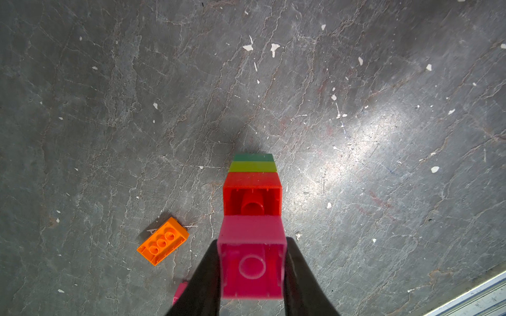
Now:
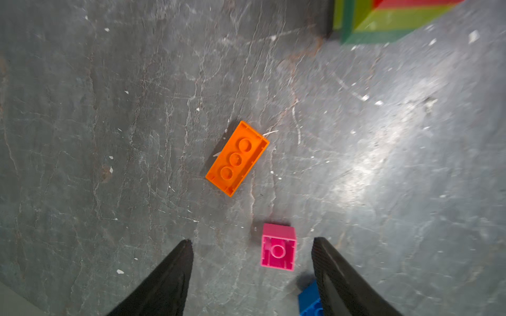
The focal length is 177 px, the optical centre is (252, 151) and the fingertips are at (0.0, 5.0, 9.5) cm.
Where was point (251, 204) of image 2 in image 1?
[173, 266]
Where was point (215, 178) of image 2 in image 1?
[144, 251]
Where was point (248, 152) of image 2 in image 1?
[171, 241]
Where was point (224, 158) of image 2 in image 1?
[153, 239]
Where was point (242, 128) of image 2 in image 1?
[169, 224]
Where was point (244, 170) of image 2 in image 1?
[167, 251]
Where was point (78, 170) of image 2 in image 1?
[26, 214]
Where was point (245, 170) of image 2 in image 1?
[167, 252]
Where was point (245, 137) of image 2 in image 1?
[170, 230]
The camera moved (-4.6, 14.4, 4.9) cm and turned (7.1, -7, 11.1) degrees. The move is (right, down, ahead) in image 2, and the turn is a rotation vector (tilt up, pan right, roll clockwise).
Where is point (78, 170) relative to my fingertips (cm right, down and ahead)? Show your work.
Match in image 1: (26, 214)
Lens distortion: small
Corrected for the turn = (26, 214) rotated by (-7.1, 7, -11.1) degrees = (80, 268)
Shift in y = 268 − 170 = 98 px
Pixels from centre = 268 − 151 = 117 px
Depth = (focal length × move down − pixels from centre × move ahead) ÷ shift = (177 × 14.4 − 117 × 4.9) ÷ 98 = (2548.8 − 573.3) ÷ 98 = 1975.5 ÷ 98 = 20.2 cm
Right of the camera = (x − centre x) × depth ÷ focal length = (78 − 252) × 20.2 ÷ 177 = -19.9 cm
Down from the camera = (y − centre y) × depth ÷ focal length = (170 − 151) × 20.2 ÷ 177 = 2.2 cm
From the fingertips = (right, down, depth) − fingertips = (-19.9, 2.2, 20.2) − (0.0, 5.0, 9.5) = (-19.9, -2.8, 10.7) cm
Would the fingertips close on that exact spot? no
